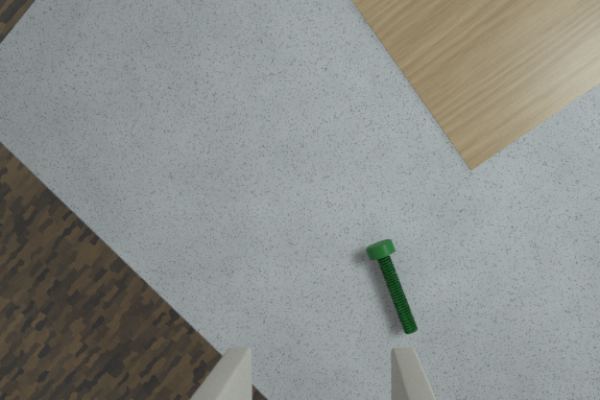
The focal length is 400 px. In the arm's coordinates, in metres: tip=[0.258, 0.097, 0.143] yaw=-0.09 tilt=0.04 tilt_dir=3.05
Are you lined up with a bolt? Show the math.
Bolt: at (392, 282)
Spot straight below the gripper: (345, 272)
Offset right in the image ≈ 0.040 m
Offset up in the image ≈ -0.005 m
Image right, in the arm's axes = (cos(yaw), sin(yaw)) = (cos(-0.09), sin(-0.09)) = (0.996, -0.090)
Image up, in the arm's axes = (-sin(yaw), cos(yaw)) = (0.090, 0.996)
Move = offset right · image right + offset up · image up = 0.040 · (0.996, -0.090) + (-0.005) · (0.090, 0.996) = (0.039, -0.009) m
Goal = tip + move = (0.258, 0.097) + (0.039, -0.009) = (0.297, 0.088) m
Length of the move = √(0.039² + (-0.009)²) = 0.040 m
Lined up (within 0.02 m)? 0.040 ≥ 0.02, so no
